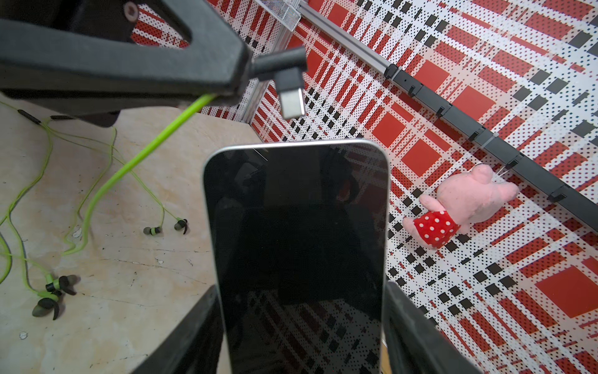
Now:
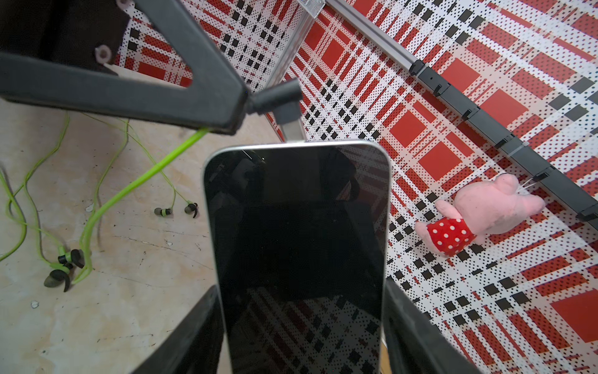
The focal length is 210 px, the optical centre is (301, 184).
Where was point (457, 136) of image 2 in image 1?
[434, 132]
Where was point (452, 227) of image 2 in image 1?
[437, 220]
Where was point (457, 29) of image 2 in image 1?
[425, 33]
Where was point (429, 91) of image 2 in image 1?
[404, 92]
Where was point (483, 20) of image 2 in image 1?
[447, 23]
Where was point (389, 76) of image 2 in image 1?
[367, 81]
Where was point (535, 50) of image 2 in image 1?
[496, 48]
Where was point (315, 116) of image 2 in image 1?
[300, 124]
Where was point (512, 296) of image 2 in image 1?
[500, 281]
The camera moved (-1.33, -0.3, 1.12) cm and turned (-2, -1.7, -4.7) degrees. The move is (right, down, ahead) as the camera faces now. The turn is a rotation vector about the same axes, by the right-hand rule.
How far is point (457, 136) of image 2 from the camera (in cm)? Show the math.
In image 1: (434, 132)
Lens distortion: small
With the camera's turn undone = (434, 132) rotated by (2, 1.7, 4.7) degrees = (448, 135)
Parallax in x = 448 - 457 = -9 px, too small to triangulate
Estimated depth ~ 50.8 cm
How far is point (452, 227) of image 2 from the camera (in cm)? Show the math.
In image 1: (437, 220)
Lens distortion: small
With the camera's turn undone = (437, 220) rotated by (2, 1.7, 4.7) degrees = (442, 225)
Parallax in x = 442 - 452 = -10 px
Pixels from centre = 442 - 301 = 141 px
Depth = (focal length * move right - pixels from centre * move ahead) / parallax = (210 * (-1.33) - 141 * 1.12) / (-10) = (-279.3 - 157.92) / (-10) = -437.22 / (-10) = 43.7 cm
